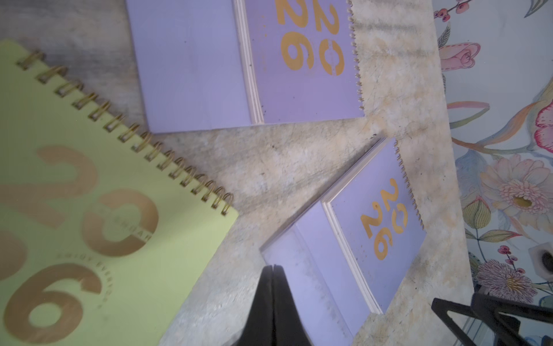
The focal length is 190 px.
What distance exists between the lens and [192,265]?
134 millimetres

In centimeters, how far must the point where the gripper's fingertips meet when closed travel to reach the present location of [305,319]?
13.5

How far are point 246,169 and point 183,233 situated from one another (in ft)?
0.215

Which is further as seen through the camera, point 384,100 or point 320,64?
point 384,100

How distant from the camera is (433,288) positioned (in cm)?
32.0

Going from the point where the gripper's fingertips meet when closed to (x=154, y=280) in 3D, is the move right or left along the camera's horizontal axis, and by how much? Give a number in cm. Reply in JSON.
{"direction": "left", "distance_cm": 7.7}

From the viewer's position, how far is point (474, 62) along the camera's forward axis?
37.0cm

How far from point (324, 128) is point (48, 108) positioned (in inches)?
8.20

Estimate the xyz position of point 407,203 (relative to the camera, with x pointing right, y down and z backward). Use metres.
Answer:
(0.186, 0.045, -0.269)

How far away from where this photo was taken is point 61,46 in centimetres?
11.4

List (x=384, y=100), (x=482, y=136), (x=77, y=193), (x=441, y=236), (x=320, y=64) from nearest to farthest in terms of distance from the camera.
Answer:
(x=77, y=193) → (x=320, y=64) → (x=384, y=100) → (x=441, y=236) → (x=482, y=136)

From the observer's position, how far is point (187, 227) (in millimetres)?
134

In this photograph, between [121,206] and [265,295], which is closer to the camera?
[265,295]

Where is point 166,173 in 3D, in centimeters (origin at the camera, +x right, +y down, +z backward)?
(-7.2, 0.3, -12.9)

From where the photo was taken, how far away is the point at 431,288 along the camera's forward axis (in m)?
0.315

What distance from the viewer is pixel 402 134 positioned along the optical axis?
287 millimetres

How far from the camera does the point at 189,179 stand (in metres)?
0.136

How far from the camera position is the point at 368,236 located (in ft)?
0.740

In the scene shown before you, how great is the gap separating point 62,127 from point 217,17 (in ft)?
0.418

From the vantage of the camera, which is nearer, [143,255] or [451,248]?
[143,255]

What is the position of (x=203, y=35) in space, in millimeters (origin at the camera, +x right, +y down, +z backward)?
(-55, -98, -151)

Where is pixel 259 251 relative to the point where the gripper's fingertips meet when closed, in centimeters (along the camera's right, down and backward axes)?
(-1.3, 1.8, -7.6)

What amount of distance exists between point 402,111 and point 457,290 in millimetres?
336

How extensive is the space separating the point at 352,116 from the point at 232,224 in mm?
167

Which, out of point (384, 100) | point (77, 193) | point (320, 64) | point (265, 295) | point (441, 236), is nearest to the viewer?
point (265, 295)

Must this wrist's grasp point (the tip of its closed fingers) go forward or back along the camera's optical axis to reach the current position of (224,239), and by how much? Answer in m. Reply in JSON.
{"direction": "forward", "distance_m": 0.062}

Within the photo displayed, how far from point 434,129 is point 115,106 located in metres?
0.433
